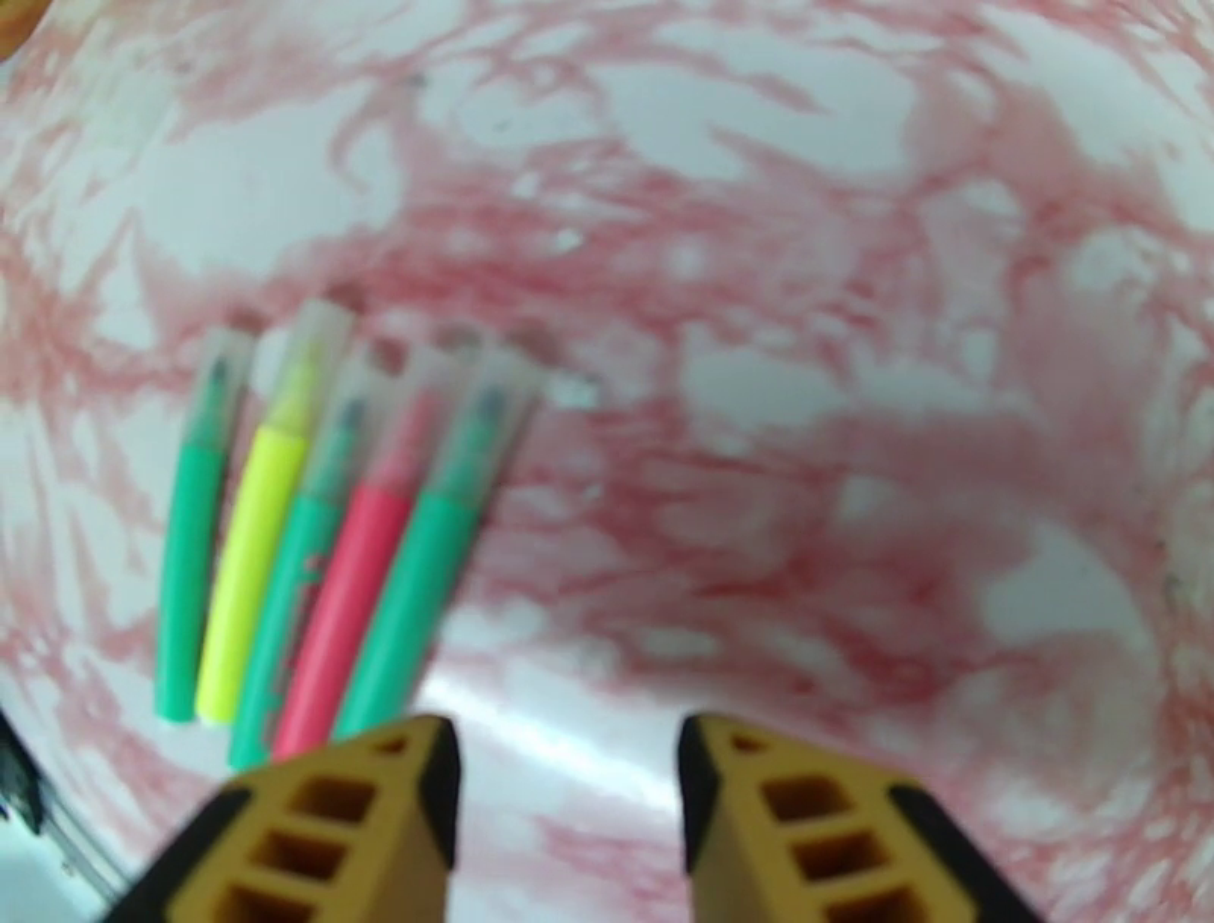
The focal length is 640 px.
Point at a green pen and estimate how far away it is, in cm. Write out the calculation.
Location: (427, 565)
Edge pixels: (405, 534), (465, 559)
Size in the image = sqrt((465 - 405)^2 + (559 - 534)^2) = 65 px
Actual size: about 1.5 cm
Depth = focal length * actual size / size in the image = 640 * 1.5 / 65 = 14.8 cm
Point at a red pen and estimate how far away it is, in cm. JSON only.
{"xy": [427, 392], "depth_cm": 14.8}
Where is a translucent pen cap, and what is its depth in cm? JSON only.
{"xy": [220, 380], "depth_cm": 16.3}
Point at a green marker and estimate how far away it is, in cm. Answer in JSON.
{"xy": [343, 444], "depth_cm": 15.1}
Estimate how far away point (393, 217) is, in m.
0.16
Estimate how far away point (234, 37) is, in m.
0.19
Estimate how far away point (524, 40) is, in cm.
15.5
